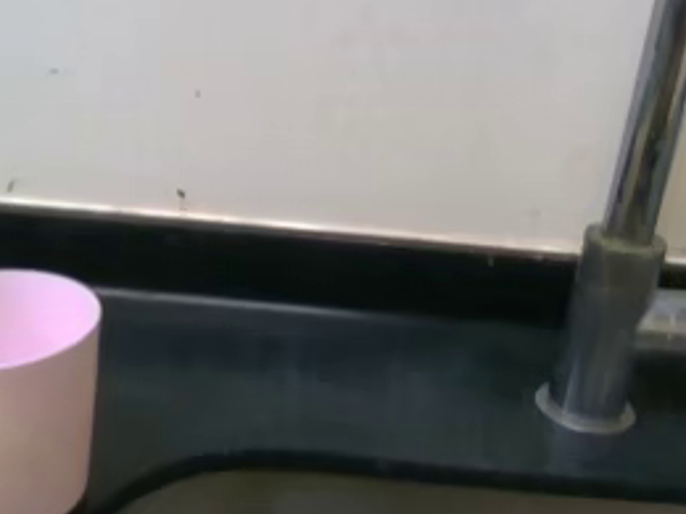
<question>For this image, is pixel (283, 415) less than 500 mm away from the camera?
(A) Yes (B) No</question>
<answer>(A) Yes</answer>
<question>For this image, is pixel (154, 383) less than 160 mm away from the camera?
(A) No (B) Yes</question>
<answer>(A) No</answer>
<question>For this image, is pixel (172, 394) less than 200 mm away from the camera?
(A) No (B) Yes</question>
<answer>(A) No</answer>
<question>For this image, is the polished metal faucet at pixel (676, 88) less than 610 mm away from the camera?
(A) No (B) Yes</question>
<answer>(B) Yes</answer>
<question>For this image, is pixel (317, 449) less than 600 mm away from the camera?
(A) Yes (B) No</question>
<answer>(A) Yes</answer>
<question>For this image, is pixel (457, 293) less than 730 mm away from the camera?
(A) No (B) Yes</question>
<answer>(B) Yes</answer>
